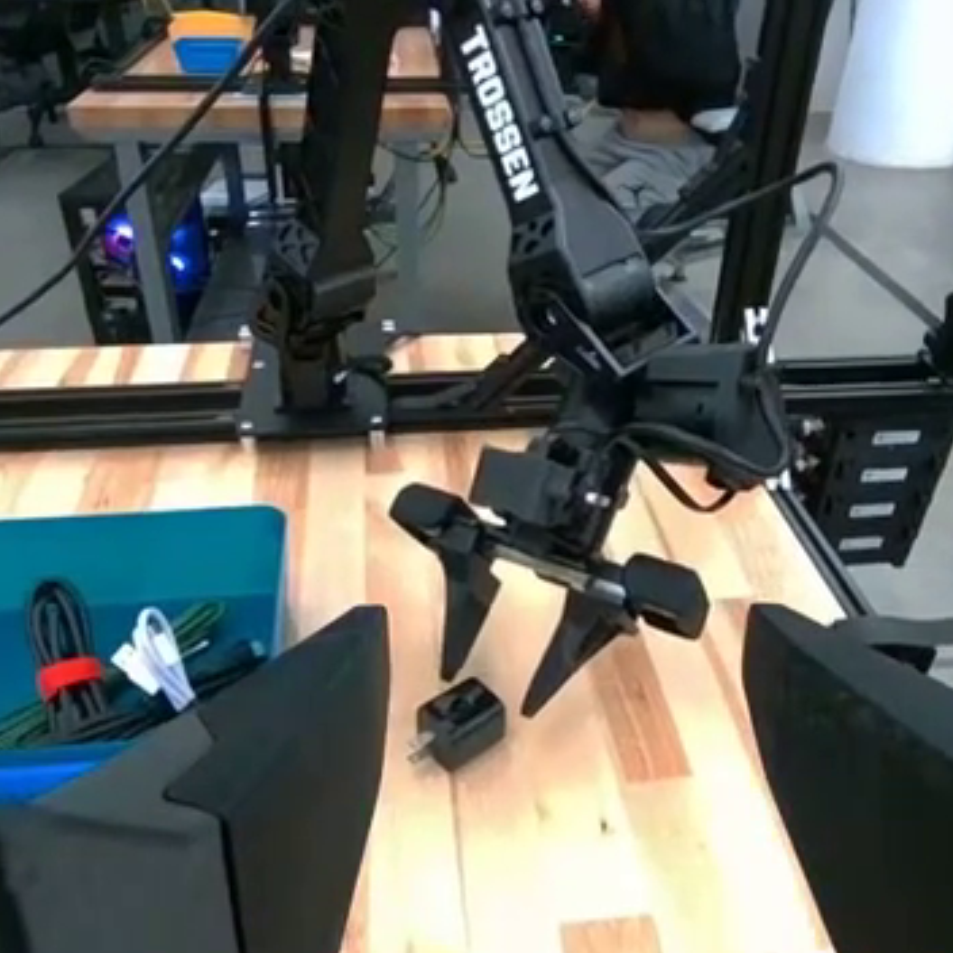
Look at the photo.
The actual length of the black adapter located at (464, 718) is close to 0.06 metres.
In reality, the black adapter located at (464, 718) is 0.04 metres wide.
